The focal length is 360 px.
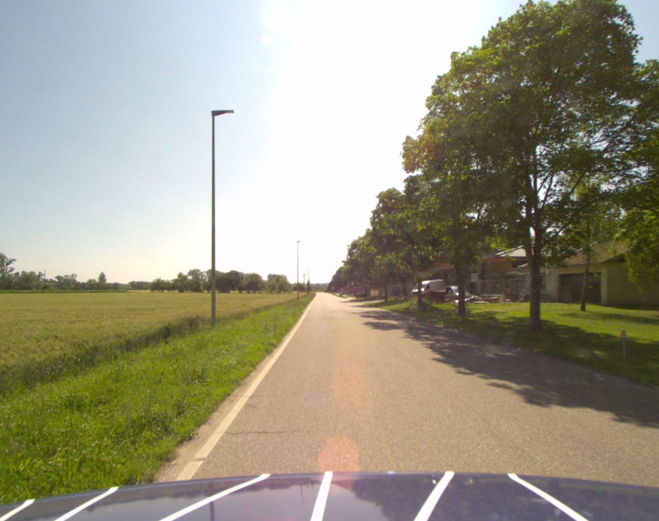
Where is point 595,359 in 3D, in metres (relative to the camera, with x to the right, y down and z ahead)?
(6.42, 2.41, 8.44)

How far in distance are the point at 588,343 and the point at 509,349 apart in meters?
2.70

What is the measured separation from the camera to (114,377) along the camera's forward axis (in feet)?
18.7

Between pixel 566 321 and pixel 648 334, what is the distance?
406cm

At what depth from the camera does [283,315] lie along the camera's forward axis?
21.3 m

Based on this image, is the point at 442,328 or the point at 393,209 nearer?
the point at 442,328

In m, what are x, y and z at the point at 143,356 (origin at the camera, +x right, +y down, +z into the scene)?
(-4.39, 2.28, 8.24)

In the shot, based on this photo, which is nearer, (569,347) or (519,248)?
(569,347)

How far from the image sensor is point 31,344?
811 centimetres

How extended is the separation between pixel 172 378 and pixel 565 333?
13543 mm

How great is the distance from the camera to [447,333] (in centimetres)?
1413

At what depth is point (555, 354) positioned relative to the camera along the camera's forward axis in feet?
30.3

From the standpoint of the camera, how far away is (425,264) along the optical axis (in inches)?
1049

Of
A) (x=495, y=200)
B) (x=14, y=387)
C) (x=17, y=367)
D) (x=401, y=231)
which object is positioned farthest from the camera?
(x=401, y=231)

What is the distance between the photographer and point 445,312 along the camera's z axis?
24.6 meters

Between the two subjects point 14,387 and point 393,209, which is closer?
point 14,387

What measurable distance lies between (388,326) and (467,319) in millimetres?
5496

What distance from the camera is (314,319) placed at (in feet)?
65.9

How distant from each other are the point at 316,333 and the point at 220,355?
6.19 metres

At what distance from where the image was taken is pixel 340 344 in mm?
10841

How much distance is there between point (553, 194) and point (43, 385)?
13911 millimetres

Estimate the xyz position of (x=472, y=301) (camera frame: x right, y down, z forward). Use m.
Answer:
(12.31, 3.60, 30.68)

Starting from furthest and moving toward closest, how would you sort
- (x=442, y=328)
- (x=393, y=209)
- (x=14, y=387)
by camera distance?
(x=393, y=209), (x=442, y=328), (x=14, y=387)
